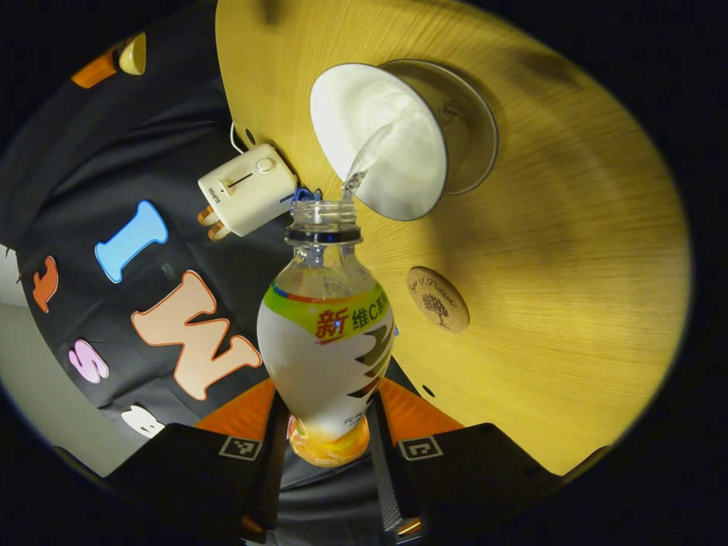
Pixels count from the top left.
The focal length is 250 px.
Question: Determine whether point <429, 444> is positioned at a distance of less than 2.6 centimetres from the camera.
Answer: No

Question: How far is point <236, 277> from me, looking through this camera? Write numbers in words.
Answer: Sixty-three centimetres

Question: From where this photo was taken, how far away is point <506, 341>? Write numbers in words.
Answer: Twenty centimetres

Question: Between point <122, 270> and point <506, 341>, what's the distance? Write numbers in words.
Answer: Ninety-seven centimetres

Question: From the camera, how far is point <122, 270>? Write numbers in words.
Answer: Forty-nine centimetres

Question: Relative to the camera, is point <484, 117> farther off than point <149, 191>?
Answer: No

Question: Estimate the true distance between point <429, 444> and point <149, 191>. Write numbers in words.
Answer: Ninety centimetres

